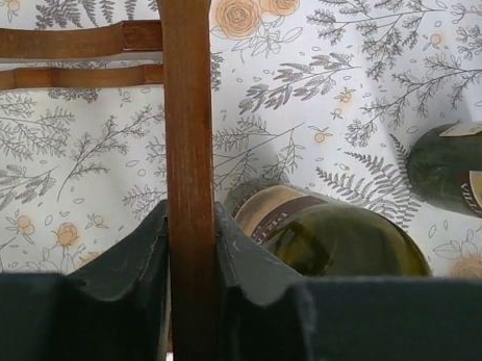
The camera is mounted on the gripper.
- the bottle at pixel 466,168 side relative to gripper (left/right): right
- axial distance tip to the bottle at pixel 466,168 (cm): 9.1
